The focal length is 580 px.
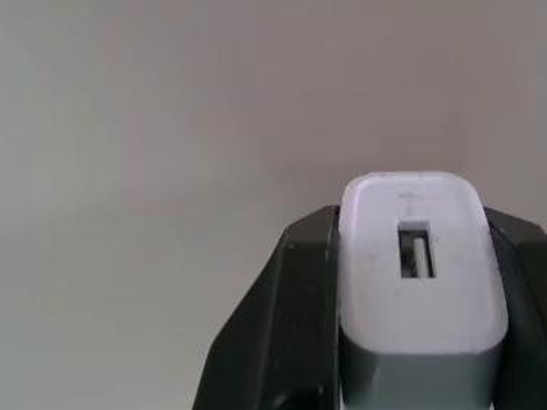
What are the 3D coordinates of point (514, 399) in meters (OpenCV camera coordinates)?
(0.030, 0.024, 0.069)

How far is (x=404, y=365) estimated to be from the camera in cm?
7.0

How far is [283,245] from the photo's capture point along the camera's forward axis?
0.080 metres

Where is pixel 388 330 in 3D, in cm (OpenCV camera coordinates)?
(1.4, 1.6, 7.1)

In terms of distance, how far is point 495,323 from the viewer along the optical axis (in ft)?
0.231

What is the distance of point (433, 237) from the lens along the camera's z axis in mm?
81

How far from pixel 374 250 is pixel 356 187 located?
1.3 centimetres

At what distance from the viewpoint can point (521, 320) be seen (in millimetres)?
67

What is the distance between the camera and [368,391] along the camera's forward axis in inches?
2.91

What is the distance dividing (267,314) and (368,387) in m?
0.017

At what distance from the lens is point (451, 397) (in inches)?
2.87

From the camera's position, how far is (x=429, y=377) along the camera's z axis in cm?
7.1

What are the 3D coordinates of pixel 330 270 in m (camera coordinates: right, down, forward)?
(0.007, 0.008, 0.075)

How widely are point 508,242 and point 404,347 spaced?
0.070 feet

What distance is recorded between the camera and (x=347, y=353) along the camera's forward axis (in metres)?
0.072
